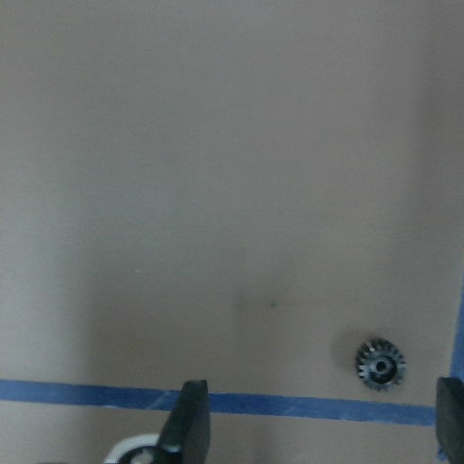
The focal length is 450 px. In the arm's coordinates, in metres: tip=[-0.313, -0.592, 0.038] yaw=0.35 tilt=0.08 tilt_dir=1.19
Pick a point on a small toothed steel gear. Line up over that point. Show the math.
Small toothed steel gear: pixel (381, 362)
Spot straight below the gripper: (307, 351)
Error right in the picture ≈ 0.035 m
Error up in the picture ≈ -0.006 m
Picture right, in the arm's axes = (cos(yaw), sin(yaw)) = (cos(0.35), sin(0.35)) = (0.939, 0.343)
Picture up, in the arm's axes = (-sin(yaw), cos(yaw)) = (-0.343, 0.939)
Move = error right * picture right + error up * picture up = 0.035 * (0.939, 0.343) + (-0.006) * (-0.343, 0.939) = (0.035, 0.006) m
Goal = tip + move = (-0.313, -0.592) + (0.035, 0.006) = (-0.278, -0.586) m
Distance to move = sqrt(0.035^2 + 0.006^2) = 0.036 m
Lined up before moving (within 0.02 m)? 0.036 >= 0.02, so no
